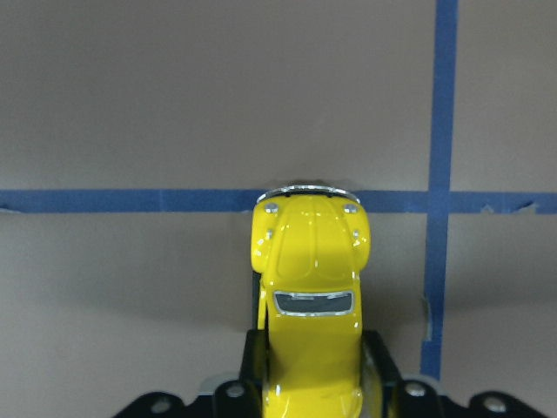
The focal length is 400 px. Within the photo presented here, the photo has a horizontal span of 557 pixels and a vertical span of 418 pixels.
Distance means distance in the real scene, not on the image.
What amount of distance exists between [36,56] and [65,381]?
0.447 ft

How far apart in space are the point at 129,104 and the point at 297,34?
74 millimetres

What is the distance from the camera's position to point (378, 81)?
0.170 metres

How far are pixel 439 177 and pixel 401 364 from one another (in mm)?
87

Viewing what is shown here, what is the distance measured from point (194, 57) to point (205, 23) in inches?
0.57

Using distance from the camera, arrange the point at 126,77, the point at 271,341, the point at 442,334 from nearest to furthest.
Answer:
the point at 271,341 < the point at 126,77 < the point at 442,334

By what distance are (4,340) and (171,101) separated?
0.123 meters

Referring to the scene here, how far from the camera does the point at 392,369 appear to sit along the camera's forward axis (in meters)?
0.120

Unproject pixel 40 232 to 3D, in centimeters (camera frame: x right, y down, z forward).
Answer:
(-9.9, 0.9, 16.6)

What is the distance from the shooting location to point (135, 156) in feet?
0.545

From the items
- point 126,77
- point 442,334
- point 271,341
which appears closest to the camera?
point 271,341

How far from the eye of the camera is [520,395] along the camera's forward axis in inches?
7.55

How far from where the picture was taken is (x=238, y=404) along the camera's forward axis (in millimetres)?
106

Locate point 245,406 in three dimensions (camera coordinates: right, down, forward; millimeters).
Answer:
(-9, 51, 105)

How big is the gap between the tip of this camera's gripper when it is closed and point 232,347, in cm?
3.8

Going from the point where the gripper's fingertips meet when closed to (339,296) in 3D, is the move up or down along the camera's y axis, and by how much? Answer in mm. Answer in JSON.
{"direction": "up", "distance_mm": 28}

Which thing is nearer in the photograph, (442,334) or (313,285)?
(313,285)

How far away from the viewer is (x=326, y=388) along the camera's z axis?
0.450 ft

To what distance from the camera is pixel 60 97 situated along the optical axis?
0.530ft

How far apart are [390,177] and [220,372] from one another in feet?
0.373

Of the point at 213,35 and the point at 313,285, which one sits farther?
the point at 213,35

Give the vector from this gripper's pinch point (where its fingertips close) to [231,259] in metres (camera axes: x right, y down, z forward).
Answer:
(-0.034, -0.036, 0.014)

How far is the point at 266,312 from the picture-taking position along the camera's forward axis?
148 mm

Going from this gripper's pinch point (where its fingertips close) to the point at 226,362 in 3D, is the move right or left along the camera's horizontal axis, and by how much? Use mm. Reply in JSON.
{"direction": "left", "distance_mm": 36}

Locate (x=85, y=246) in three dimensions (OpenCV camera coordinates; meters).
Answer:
(-0.081, 0.015, 0.169)

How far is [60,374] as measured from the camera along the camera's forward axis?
0.569 ft

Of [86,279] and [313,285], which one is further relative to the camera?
[86,279]
